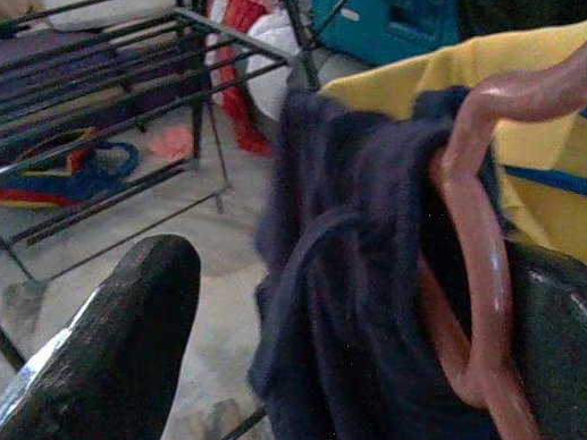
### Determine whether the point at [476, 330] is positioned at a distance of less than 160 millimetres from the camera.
yes

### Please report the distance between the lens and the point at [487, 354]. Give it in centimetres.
Roughly 8.3 centimetres from the viewpoint.

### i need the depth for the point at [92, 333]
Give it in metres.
About 0.066 metres from the camera.

